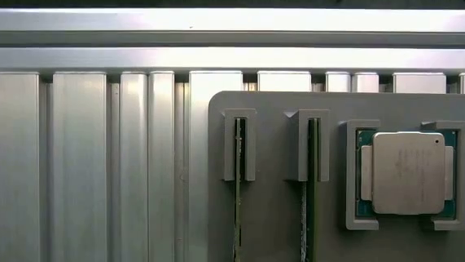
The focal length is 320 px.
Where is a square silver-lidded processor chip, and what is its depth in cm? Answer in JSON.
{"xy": [409, 168], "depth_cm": 16.5}
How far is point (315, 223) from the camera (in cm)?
15.2
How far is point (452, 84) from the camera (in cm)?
19.0
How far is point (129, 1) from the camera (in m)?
1.012
